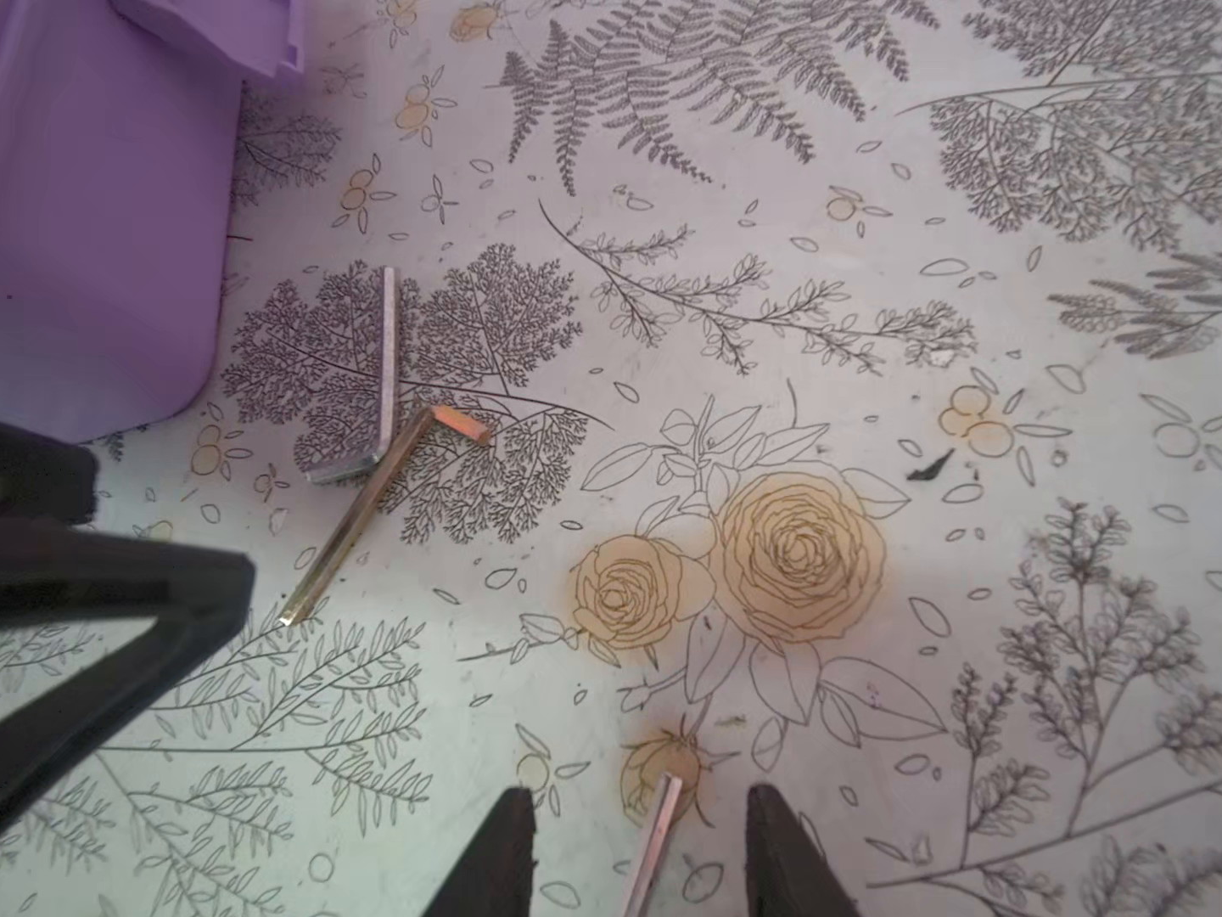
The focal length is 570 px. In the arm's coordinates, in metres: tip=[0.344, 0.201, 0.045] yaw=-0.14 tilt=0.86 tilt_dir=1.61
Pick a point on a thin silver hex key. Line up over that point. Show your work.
Thin silver hex key: at (641, 881)
Spot straight below the gripper: (663, 801)
Gap right in the picture ≈ -0.005 m
Gap up in the picture ≈ -0.015 m
Picture right, in the arm's axes = (cos(yaw), sin(yaw)) = (cos(-0.14), sin(-0.14)) = (0.990, -0.140)
Picture up, in the arm's axes = (-sin(yaw), cos(yaw)) = (0.140, 0.990)
Move = gap right × picture right + gap up × picture up = -0.005 × (0.990, -0.140) + (-0.015) × (0.140, 0.990) = (-0.007, -0.014) m
New position = tip + move = (0.344, 0.201) + (-0.007, -0.014) = (0.337, 0.187) m
Length of the move = √((-0.007)² + (-0.014)²) = 0.016 m
Already lined up (within 0.02 m)? 0.016 < 0.02, so yes
